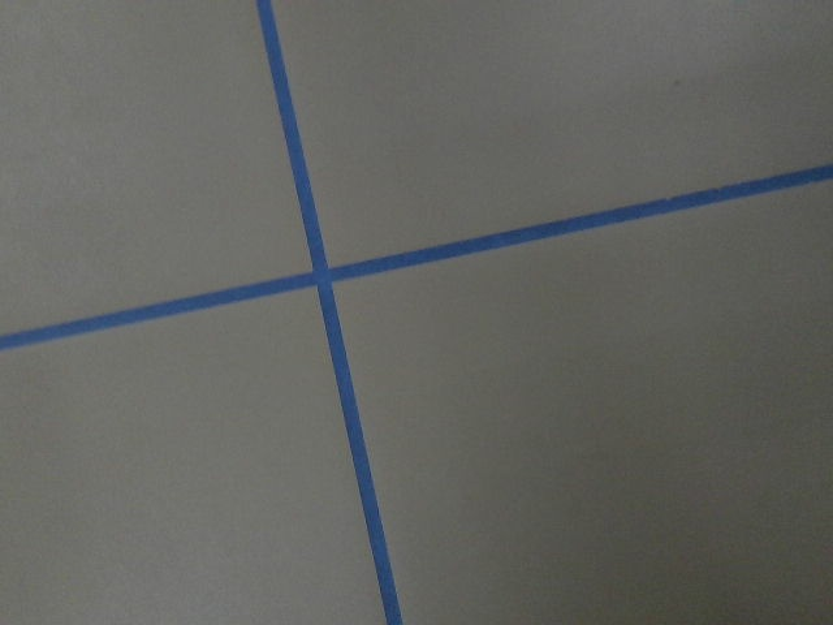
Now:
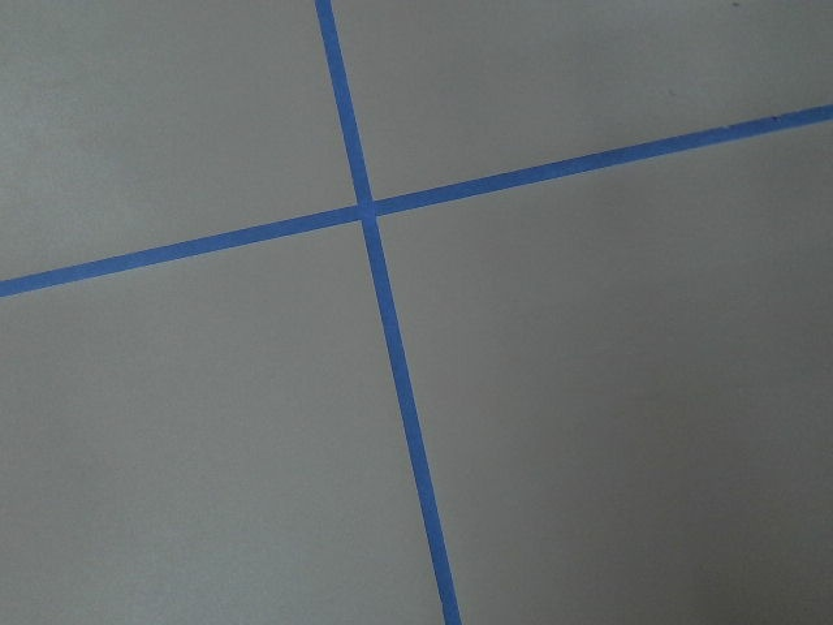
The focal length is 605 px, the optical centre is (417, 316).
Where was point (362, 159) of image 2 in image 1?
[318, 227]
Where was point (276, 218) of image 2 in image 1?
[235, 283]
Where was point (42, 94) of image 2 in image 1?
[11, 163]
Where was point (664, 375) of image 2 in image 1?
[608, 437]
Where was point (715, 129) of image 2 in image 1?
[657, 200]
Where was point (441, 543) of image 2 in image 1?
[393, 599]
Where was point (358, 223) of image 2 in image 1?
[314, 288]
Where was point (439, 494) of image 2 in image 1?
[390, 551]
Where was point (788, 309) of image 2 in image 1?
[727, 374]
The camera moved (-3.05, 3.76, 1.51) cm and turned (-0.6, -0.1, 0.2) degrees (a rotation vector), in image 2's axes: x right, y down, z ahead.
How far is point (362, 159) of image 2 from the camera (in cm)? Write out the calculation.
In image 1: (318, 227)
Lens distortion: small
Corrected for the turn = (318, 227) rotated by (0.6, 0.1, -0.2) degrees = (319, 221)
Disparity in y = 221 - 159 = 62 px
Pixels from centre = 221 - 316 = -95 px
Depth = (focal length * move down - pixels from centre * move ahead) / disparity = (605 * 3.76 - (-95) * 1.51) / 62 = (2274.8 - (-143.45)) / 62 = 2418.25 / 62 = 39.0 cm
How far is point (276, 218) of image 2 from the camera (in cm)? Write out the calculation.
In image 1: (235, 283)
Lens distortion: small
Corrected for the turn = (235, 283) rotated by (0.6, 0.1, -0.2) degrees = (236, 277)
Disparity in y = 277 - 218 = 59 px
Pixels from centre = 277 - 316 = -39 px
Depth = (focal length * move down - pixels from centre * move ahead) / disparity = (605 * 3.76 - (-39) * 1.51) / 59 = (2274.8 - (-58.89)) / 59 = 2333.69 / 59 = 39.6 cm
